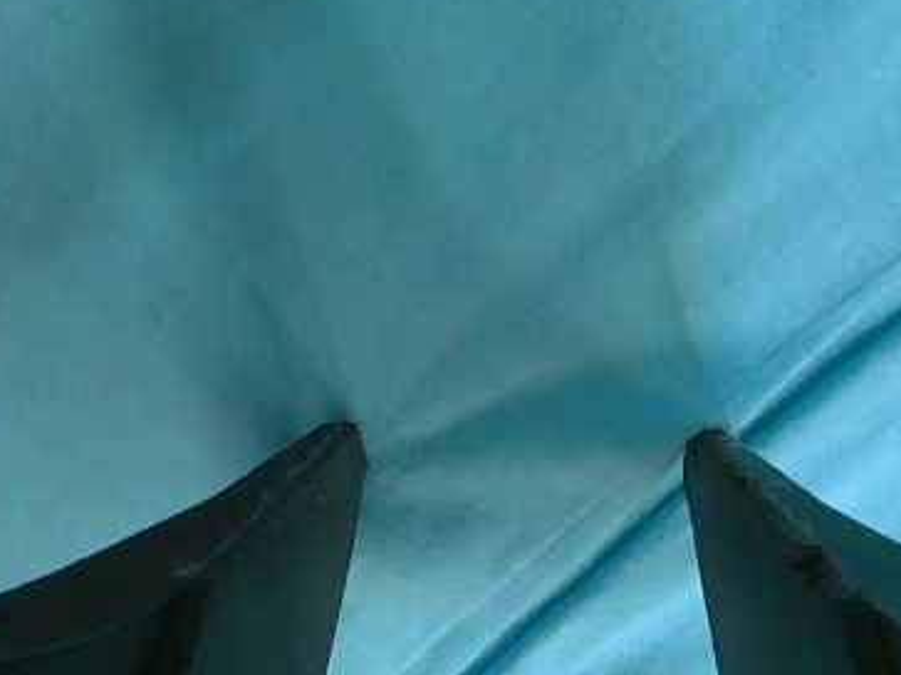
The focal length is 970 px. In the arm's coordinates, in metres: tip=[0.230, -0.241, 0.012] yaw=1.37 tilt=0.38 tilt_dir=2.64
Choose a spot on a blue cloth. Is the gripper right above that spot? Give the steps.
Blue cloth: at (550, 100)
Spot straight below the gripper: (515, 450)
Gap right in the image ≈ 0.005 m
Gap up in the image ≈ 0.055 m
Image right, in the arm's axes = (cos(yaw), sin(yaw)) = (cos(1.37), sin(1.37)) = (0.199, 0.980)
Image up, in the arm's axes = (-sin(yaw), cos(yaw)) = (-0.980, 0.199)
Move = gap right · image right + gap up · image up = 0.005 · (0.199, 0.980) + 0.055 · (-0.980, 0.199) = (-0.053, 0.016) m
Target = tip + move = (0.230, -0.241) + (-0.053, 0.016) = (0.177, -0.225) m
Length of the move = √((-0.053)² + 0.016²) = 0.055 m
Lined up (within 0.02 m)? 0.055 ≥ 0.02, so no
